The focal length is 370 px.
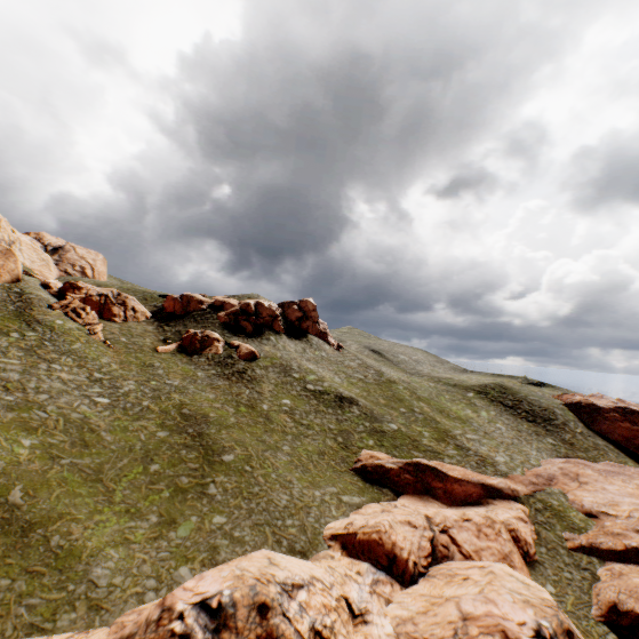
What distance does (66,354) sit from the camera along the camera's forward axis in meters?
42.2

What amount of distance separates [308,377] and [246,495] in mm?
26040

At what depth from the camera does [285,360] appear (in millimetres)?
57216

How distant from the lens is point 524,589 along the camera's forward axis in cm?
2142

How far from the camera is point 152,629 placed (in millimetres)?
14788

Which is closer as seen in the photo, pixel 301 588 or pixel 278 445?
pixel 301 588

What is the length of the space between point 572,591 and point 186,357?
49.5 m

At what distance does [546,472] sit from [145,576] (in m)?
44.7

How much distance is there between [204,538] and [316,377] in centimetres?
3184

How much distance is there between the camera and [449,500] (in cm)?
3576

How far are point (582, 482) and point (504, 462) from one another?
362 inches

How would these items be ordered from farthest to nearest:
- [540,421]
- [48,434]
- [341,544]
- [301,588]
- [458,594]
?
[540,421] → [48,434] → [341,544] → [458,594] → [301,588]

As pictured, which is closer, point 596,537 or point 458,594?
point 458,594

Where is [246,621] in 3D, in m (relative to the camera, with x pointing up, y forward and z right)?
(-13.18, 15.41, -3.17)

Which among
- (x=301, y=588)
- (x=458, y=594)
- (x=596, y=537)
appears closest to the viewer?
(x=301, y=588)

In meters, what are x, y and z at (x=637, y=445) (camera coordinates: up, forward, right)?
(-21.39, 59.54, 53.29)

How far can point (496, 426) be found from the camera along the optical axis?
56.0 meters

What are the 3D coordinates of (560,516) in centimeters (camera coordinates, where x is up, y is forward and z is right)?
(-2026, 3610, 2464)

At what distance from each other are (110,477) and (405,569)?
23.2m

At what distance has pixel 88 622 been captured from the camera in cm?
1860

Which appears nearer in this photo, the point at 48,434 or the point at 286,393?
the point at 48,434

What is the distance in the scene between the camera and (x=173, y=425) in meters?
37.0

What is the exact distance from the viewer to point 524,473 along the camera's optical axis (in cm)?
4331
